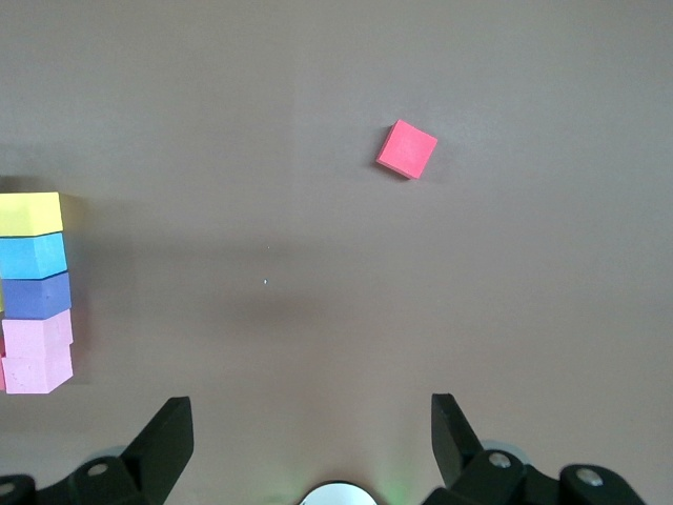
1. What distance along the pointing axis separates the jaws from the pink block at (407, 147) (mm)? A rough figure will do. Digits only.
407
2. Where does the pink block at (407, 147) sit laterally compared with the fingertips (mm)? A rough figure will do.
107 right
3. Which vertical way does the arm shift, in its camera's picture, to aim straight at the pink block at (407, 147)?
up
